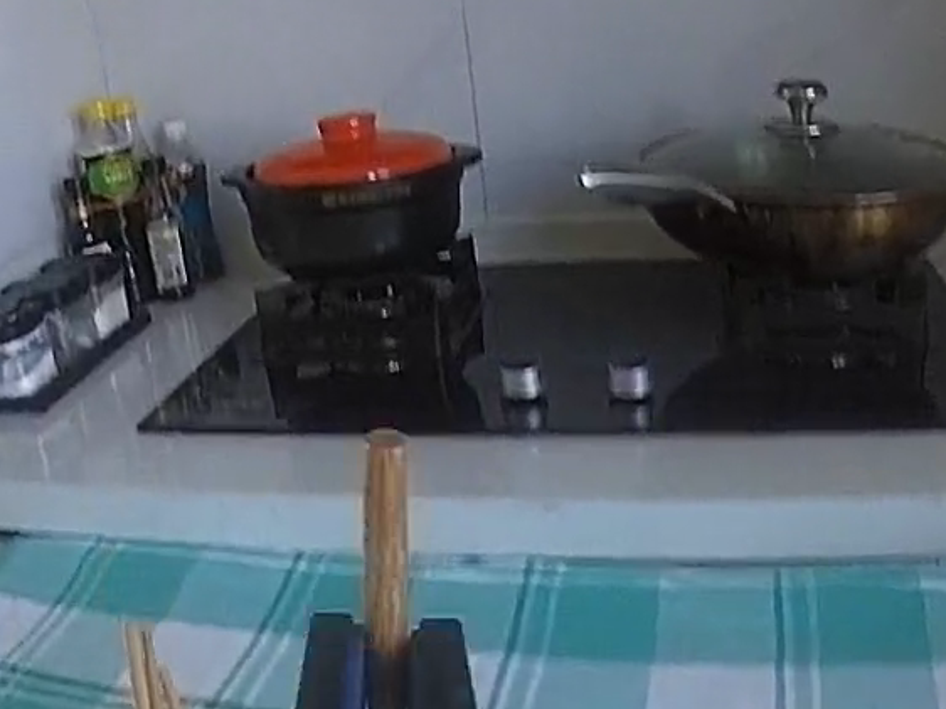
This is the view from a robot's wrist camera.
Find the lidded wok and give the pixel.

(x=803, y=199)

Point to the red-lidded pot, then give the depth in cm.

(x=357, y=199), 91 cm

